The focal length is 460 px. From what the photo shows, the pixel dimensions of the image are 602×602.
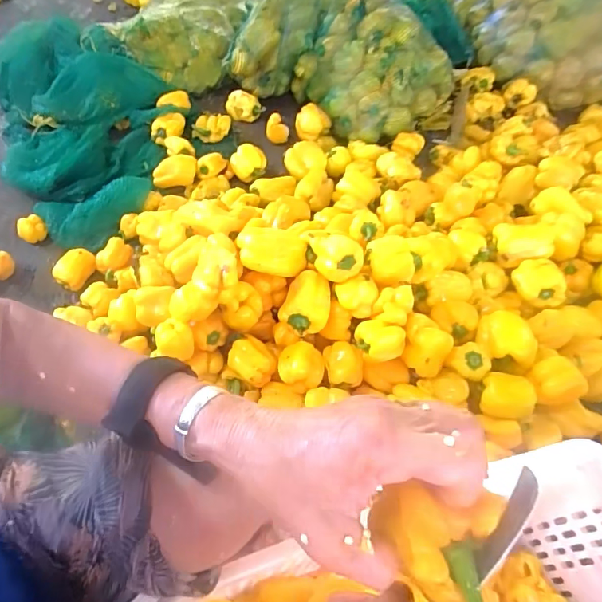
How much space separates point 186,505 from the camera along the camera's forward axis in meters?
0.328

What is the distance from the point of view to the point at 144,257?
913 millimetres

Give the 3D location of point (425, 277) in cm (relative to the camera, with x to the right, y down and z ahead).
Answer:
(22.8, -4.1, 91.6)

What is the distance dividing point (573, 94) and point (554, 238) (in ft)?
2.550

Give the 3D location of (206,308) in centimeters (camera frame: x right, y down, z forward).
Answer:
(-17.1, 1.6, 79.9)

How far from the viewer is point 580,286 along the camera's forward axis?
1089 millimetres

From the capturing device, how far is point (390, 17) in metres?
1.348

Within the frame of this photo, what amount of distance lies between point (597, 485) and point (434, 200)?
0.808 meters

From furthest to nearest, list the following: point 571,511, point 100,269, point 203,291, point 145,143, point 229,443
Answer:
point 145,143, point 100,269, point 203,291, point 571,511, point 229,443

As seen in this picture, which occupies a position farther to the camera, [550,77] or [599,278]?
[550,77]

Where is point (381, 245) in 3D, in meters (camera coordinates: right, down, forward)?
(0.137, -0.096, 0.857)

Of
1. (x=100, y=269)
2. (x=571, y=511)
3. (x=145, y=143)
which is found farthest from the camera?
(x=145, y=143)

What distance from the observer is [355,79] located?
4.461ft

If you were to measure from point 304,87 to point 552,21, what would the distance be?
0.787m

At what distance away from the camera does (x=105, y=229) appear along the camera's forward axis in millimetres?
1048

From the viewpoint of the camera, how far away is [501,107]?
1.562 meters

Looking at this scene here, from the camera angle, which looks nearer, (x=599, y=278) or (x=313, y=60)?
(x=599, y=278)

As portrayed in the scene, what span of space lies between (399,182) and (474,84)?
25.96 inches

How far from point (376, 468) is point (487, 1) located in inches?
75.41

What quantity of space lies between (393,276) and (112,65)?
1.109 m

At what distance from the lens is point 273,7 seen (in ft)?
4.355

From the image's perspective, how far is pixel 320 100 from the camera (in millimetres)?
1439
